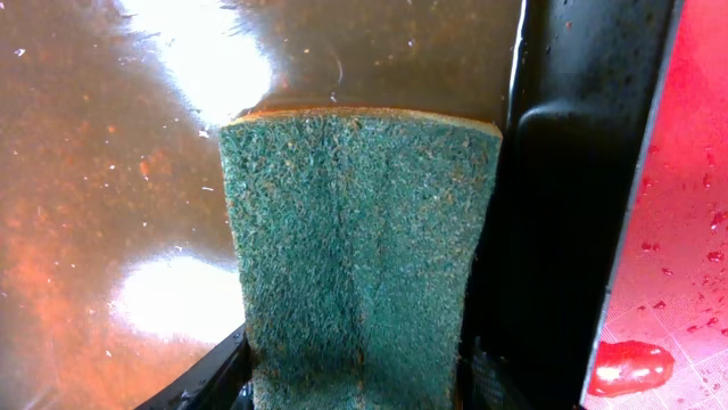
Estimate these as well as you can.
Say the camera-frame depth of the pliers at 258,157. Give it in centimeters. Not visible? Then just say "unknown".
unknown
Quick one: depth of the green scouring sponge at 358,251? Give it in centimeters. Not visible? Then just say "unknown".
8.0
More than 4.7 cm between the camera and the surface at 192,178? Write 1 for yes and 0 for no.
1
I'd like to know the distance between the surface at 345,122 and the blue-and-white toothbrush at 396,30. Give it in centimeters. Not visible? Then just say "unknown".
unknown
